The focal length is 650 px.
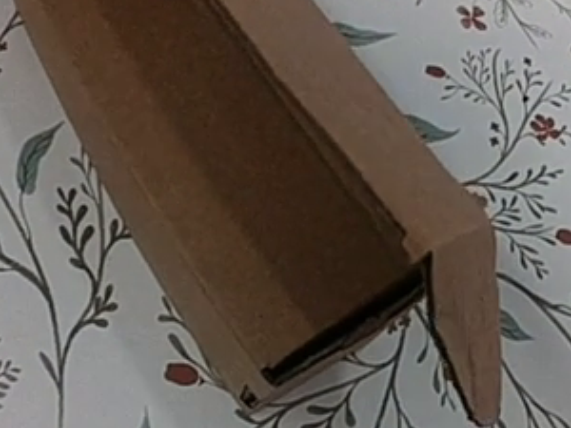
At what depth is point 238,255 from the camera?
11.7 centimetres

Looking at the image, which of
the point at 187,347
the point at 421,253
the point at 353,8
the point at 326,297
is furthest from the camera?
the point at 353,8

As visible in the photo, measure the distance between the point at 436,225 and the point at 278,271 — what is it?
3.7 centimetres

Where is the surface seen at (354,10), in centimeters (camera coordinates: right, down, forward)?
(2.7, -8.3, 25.4)

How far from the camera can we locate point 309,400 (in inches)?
7.85

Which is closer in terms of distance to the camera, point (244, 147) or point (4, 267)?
point (244, 147)

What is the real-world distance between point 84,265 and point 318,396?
0.09 meters

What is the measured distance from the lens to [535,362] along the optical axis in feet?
0.69

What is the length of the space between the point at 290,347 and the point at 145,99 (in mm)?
56

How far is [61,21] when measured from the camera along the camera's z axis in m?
0.13

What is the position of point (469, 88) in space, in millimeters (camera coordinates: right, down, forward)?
(72, -50, 247)

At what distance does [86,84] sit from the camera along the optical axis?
0.420ft

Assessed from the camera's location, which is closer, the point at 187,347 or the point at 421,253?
the point at 421,253

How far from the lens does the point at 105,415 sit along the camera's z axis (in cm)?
19.1

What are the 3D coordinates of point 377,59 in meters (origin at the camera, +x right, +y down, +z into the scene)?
(0.035, -0.060, 0.247)

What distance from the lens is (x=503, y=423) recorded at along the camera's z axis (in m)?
0.20

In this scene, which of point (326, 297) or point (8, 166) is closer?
point (326, 297)

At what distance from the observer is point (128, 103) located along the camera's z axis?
0.414 feet

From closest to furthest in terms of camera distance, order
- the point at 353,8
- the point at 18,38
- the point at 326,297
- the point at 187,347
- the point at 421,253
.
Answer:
the point at 421,253
the point at 326,297
the point at 187,347
the point at 18,38
the point at 353,8

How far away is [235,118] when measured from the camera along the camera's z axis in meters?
0.12

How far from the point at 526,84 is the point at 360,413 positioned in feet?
0.49

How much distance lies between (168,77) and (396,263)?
58mm
